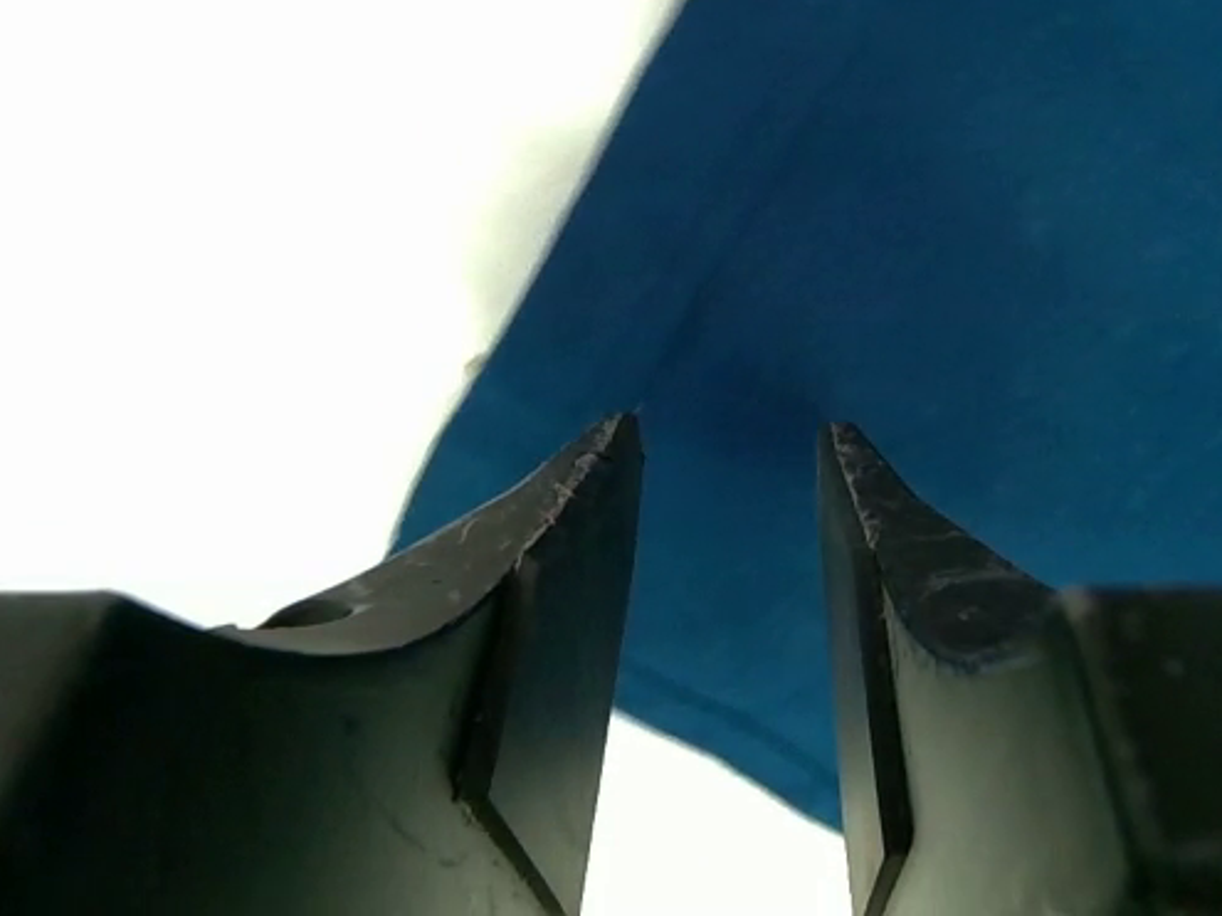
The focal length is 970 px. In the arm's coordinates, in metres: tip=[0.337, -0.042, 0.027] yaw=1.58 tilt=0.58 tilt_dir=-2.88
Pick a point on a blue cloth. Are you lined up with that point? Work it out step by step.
Blue cloth: pixel (1092, 137)
Going straight down, the gripper lands at: (741, 407)
Offset right in the picture ≈ 0.050 m
Offset up in the picture ≈ 0.047 m
Picture right, in the arm's axes = (cos(yaw), sin(yaw)) = (cos(1.58), sin(1.58)) = (-0.009, 1.000)
Picture up, in the arm's axes = (-sin(yaw), cos(yaw)) = (-1.000, -0.009)
Move = offset right · picture right + offset up · picture up = 0.050 · (-0.009, 1.000) + 0.047 · (-1.000, -0.009) = (-0.047, 0.050) m
New position = tip + move = (0.337, -0.042) + (-0.047, 0.050) = (0.290, 0.008) m
Length of the move = √((-0.047)² + 0.050²) = 0.069 m
Lined up (within 0.02 m)? 0.069 ≥ 0.02, so no
